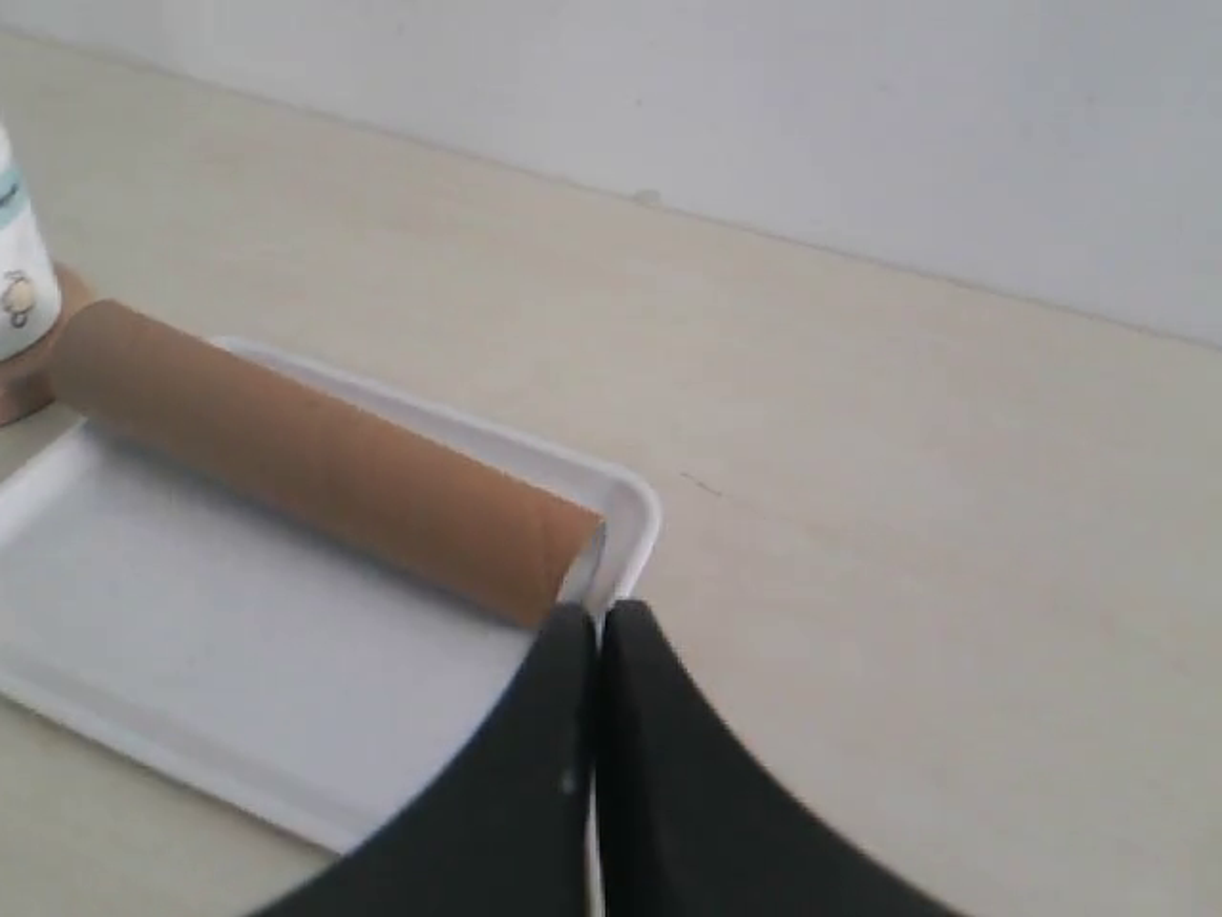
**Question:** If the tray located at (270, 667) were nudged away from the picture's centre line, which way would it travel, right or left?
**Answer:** Left

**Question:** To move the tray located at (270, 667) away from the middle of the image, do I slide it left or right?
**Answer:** Left

